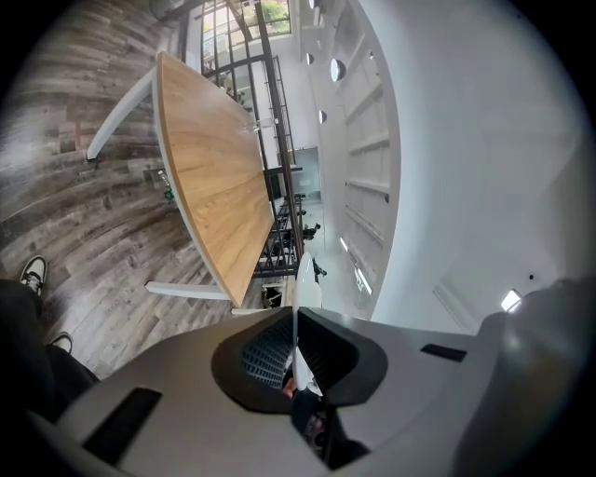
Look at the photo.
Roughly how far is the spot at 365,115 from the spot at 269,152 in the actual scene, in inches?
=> 126.7 inches
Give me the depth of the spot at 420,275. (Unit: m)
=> 1.630 metres
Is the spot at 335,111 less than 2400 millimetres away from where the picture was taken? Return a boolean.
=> False
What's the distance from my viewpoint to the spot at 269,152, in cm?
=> 420.2 centimetres
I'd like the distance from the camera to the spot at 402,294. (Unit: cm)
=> 179.1 centimetres
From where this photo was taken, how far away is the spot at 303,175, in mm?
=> 5782 millimetres
